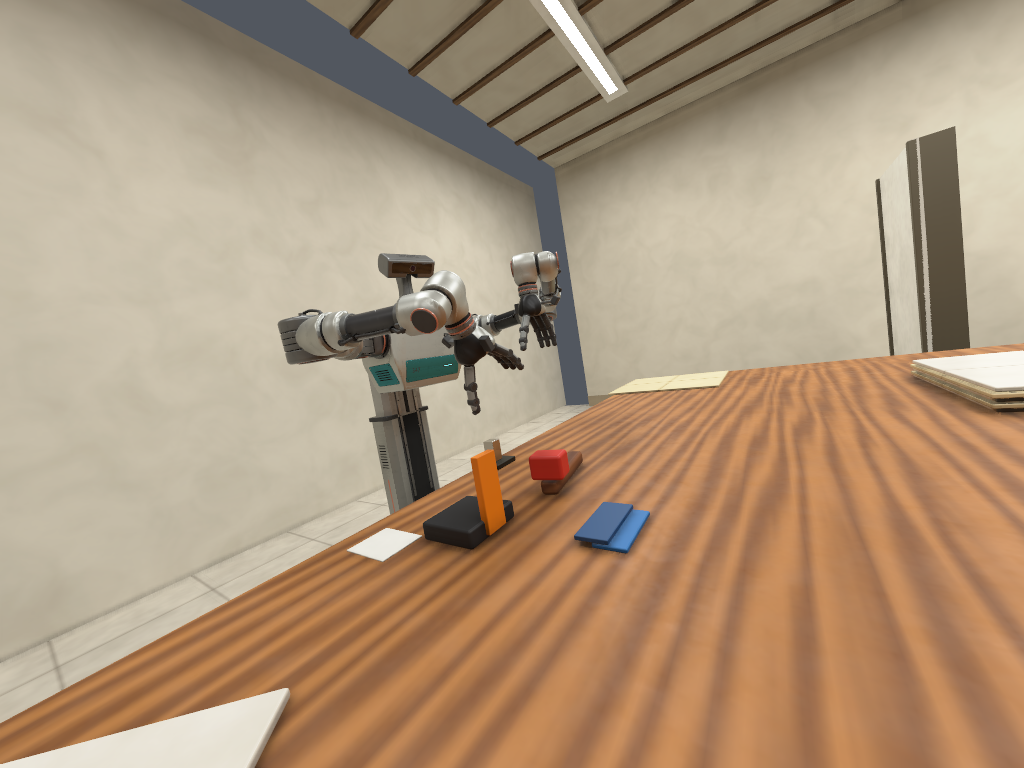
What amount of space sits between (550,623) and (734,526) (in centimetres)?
33.0

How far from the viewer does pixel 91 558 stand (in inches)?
82.97

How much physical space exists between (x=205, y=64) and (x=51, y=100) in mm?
1047

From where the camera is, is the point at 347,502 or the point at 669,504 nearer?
the point at 669,504

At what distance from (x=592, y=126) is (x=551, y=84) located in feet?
3.992

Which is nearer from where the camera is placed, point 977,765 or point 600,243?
point 977,765

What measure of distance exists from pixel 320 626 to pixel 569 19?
180.90 inches

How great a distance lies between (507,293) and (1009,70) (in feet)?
17.945

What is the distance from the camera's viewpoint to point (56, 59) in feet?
7.110

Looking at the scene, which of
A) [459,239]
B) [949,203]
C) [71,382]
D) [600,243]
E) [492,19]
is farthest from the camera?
[600,243]

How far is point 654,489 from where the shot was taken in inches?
29.26

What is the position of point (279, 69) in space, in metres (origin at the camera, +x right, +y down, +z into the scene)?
(-2.011, -2.720, 3.209)

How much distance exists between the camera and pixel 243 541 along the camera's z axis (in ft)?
8.851

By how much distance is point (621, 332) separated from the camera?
5.904 metres

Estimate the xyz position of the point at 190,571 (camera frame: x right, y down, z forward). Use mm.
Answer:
(-2121, 1237, 2447)

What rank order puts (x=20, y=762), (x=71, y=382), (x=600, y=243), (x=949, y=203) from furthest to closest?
(x=600, y=243)
(x=949, y=203)
(x=71, y=382)
(x=20, y=762)

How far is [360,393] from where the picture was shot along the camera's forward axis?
140.20 inches

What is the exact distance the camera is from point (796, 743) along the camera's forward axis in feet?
0.885

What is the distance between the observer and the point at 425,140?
4580 mm

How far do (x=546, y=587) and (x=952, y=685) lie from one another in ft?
1.192

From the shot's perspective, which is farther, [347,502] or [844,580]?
[347,502]

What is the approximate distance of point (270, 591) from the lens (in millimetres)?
597

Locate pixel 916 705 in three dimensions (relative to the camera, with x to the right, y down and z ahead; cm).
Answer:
(30.7, 24.4, 28.2)
